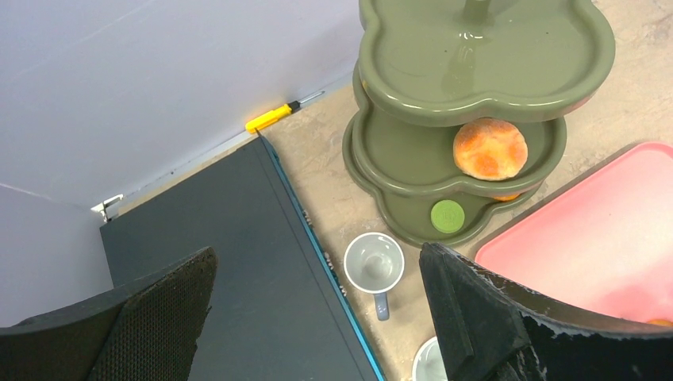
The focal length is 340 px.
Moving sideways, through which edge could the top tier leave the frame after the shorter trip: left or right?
Right.
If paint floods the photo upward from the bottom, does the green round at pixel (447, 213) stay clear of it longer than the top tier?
No.
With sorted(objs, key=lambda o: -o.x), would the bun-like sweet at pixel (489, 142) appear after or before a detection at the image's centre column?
Before.
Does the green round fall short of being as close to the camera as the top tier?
Yes.
